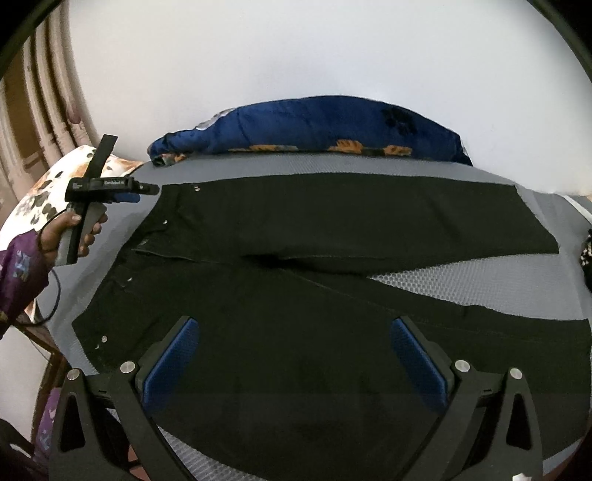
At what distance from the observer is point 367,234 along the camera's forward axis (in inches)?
10.66

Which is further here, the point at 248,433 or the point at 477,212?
the point at 477,212

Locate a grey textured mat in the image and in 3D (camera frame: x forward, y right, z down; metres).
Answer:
(481, 273), at (0.217, 0.237, 0.029)

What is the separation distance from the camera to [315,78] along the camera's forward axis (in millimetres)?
409

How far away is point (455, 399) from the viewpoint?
4.7 cm

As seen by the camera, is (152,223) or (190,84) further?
(190,84)

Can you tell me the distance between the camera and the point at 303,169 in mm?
414

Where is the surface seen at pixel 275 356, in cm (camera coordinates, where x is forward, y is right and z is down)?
(18.5, -1.7, 9.3)

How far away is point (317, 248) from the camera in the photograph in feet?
0.83

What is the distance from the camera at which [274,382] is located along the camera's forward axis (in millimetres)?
170

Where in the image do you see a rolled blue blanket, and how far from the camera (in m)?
[315, 122], 0.409 m

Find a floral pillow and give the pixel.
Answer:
(44,192)

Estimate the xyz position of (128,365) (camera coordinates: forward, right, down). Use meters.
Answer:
(0.063, -0.065, 0.044)

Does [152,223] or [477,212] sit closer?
[477,212]

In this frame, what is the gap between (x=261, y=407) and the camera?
155 millimetres

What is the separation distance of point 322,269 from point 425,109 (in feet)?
1.47

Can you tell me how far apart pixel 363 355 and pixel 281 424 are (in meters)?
0.09

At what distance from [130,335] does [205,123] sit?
52.4 cm

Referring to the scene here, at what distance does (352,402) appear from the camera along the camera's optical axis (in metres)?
0.15

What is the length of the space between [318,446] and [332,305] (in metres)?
0.13
